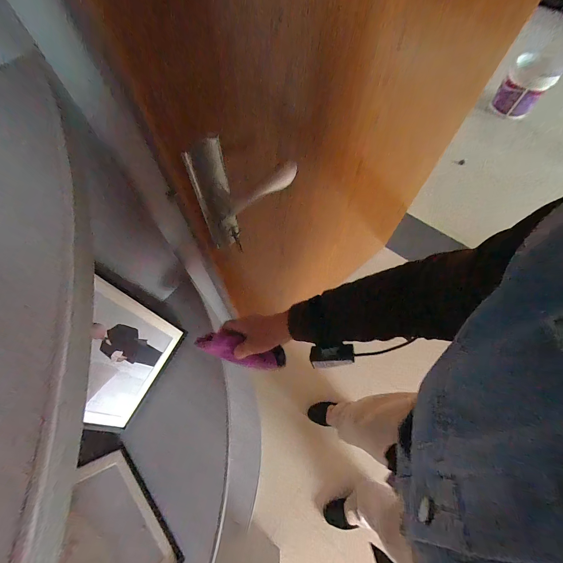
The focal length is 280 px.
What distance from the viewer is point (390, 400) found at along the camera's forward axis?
67.7 centimetres

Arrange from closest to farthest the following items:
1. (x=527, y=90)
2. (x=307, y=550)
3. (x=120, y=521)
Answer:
(x=120, y=521), (x=307, y=550), (x=527, y=90)

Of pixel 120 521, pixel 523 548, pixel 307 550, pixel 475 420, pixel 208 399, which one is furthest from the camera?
pixel 307 550

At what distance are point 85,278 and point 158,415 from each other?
46.1cm

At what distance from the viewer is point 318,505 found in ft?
3.304

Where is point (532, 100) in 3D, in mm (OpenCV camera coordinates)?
(1641, -1186, 1799)

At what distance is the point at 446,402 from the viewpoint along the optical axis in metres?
0.209

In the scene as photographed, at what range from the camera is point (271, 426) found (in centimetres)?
109.8

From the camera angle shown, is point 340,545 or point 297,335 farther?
point 340,545

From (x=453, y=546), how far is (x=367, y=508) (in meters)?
1.097

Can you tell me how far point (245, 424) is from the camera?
42.22 inches

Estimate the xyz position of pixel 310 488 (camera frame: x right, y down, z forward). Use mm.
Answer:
(109, 776, 1031)

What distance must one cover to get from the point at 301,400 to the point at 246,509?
1.325 ft

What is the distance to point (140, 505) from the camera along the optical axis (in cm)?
43.9

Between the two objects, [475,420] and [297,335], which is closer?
[475,420]

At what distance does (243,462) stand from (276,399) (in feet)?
0.807

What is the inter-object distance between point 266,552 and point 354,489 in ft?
1.205

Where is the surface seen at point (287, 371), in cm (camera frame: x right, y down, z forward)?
(2.5, 37.0, 113.9)

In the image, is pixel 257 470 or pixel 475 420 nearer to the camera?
pixel 475 420

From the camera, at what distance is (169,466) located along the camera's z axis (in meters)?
0.496

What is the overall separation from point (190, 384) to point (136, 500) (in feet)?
0.635

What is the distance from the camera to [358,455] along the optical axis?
88.3 centimetres

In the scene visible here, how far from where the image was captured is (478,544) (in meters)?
0.160
